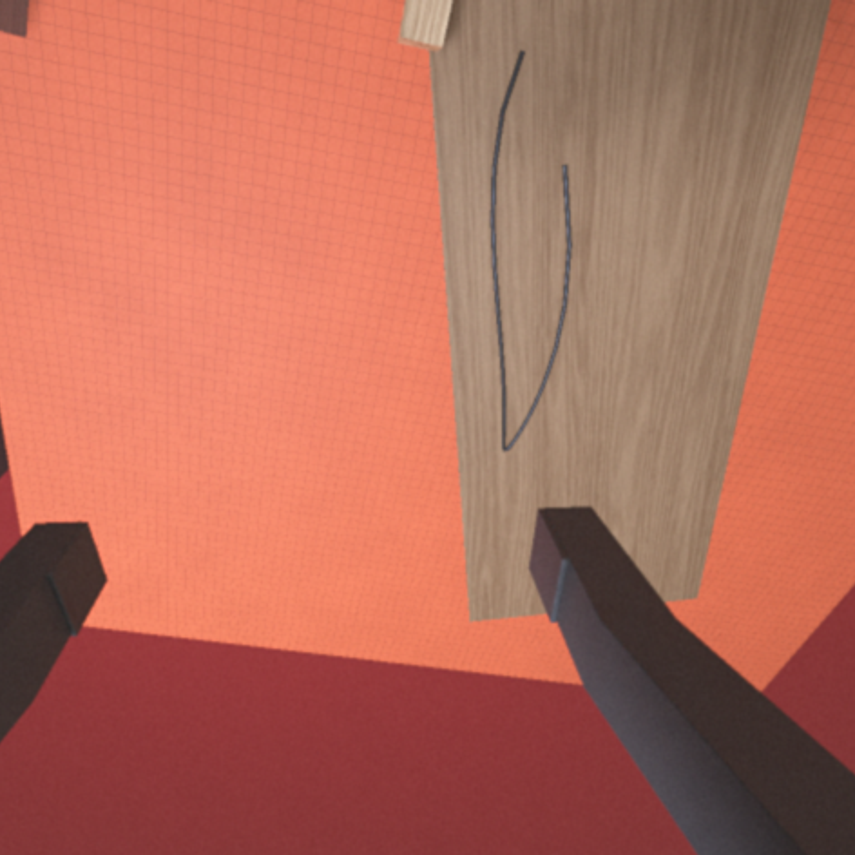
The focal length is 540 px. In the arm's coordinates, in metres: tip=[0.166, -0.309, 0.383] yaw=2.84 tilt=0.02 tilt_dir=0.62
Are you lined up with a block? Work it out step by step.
Block: pixel (424, 24)
Spot straight below the gripper: (347, 250)
Offset right in the picture ≈ 0.044 m
Offset up in the picture ≈ 0.114 m
Picture right, in the arm's axes = (cos(yaw), sin(yaw)) = (cos(2.84), sin(2.84)) = (-0.955, 0.297)
Picture up, in the arm's axes = (-sin(yaw), cos(yaw)) = (-0.297, -0.955)
Move = offset right × picture right + offset up × picture up = 0.044 × (-0.955, 0.297) + 0.114 × (-0.297, -0.955) = (-0.076, -0.096) m
New position = tip + move = (0.166, -0.309) + (-0.076, -0.096) = (0.090, -0.405) m
Length of the move = √((-0.076)² + (-0.096)²) = 0.122 m
Lined up (within 0.02 m)? 0.122 ≥ 0.02, so no
